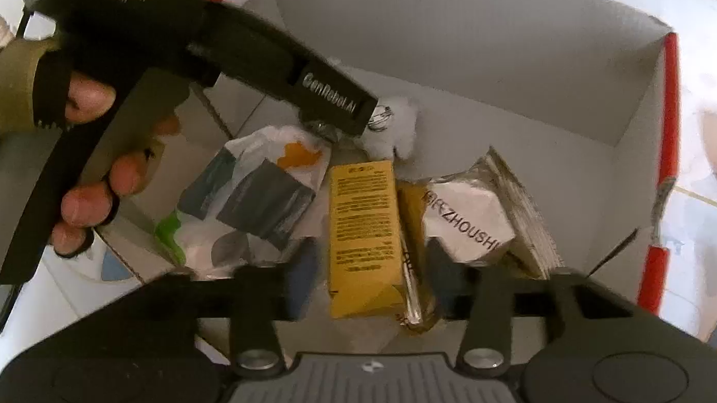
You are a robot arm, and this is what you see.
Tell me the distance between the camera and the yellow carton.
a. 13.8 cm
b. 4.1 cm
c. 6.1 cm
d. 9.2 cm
a
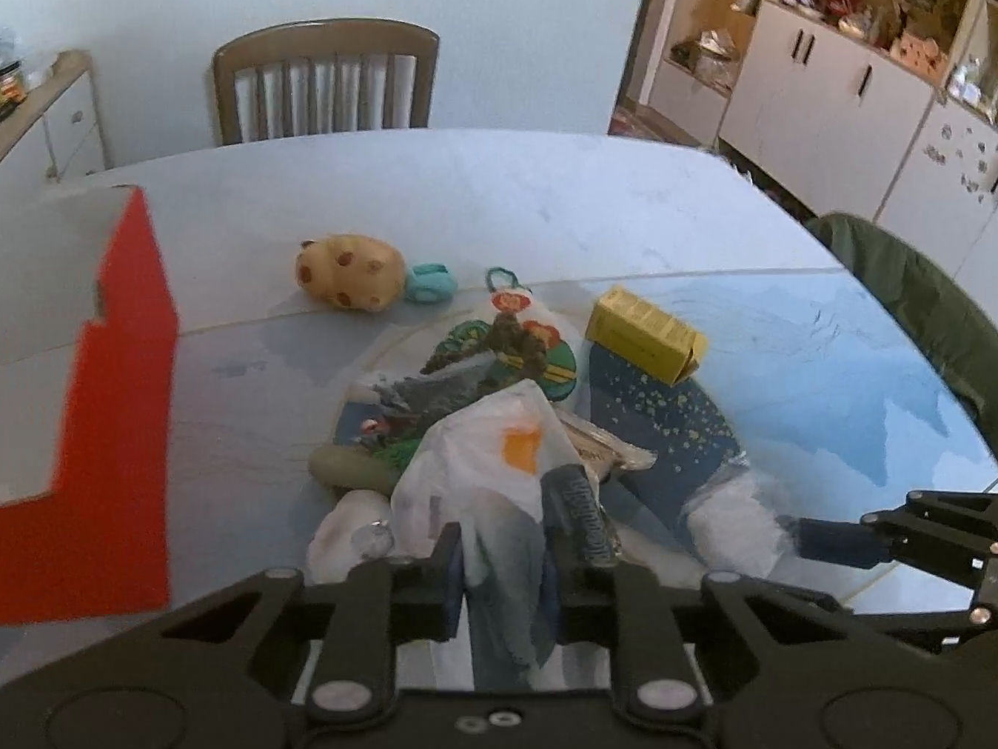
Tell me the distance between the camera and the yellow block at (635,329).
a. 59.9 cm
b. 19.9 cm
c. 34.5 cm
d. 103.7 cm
c
